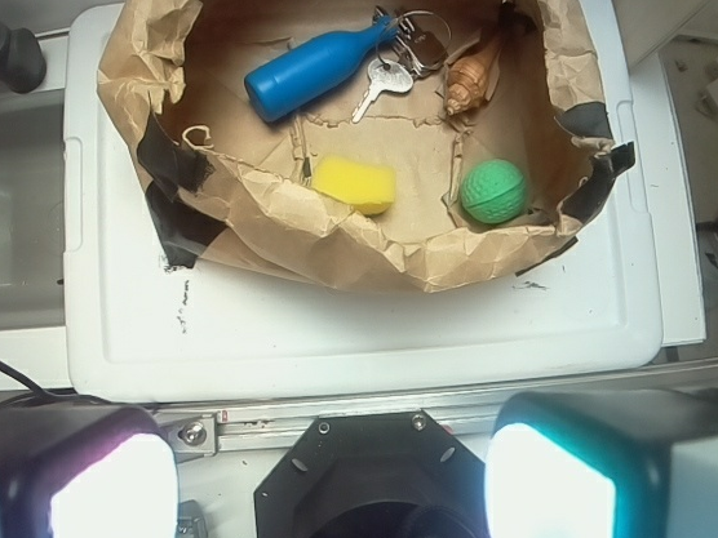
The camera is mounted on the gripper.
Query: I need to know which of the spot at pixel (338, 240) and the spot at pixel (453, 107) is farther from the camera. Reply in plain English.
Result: Between the spot at pixel (338, 240) and the spot at pixel (453, 107), the greater distance from the camera belongs to the spot at pixel (453, 107).
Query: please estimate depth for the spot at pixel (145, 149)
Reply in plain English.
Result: From the lens, the spot at pixel (145, 149) is about 198 mm away.
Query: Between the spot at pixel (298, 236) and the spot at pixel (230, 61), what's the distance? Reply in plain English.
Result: The spot at pixel (298, 236) and the spot at pixel (230, 61) sit about 215 mm from each other.
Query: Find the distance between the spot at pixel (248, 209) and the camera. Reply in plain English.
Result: The spot at pixel (248, 209) is at a depth of 197 mm.
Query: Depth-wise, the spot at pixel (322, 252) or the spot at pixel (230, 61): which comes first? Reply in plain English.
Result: Looking at the spot at pixel (322, 252) and the spot at pixel (230, 61), the camera sits closer to the spot at pixel (322, 252).
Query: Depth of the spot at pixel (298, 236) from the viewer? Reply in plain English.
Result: Looking through the camera, the spot at pixel (298, 236) is about 197 mm away.
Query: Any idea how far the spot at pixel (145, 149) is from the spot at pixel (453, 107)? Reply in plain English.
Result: The distance separating the spot at pixel (145, 149) and the spot at pixel (453, 107) is roughly 221 mm.
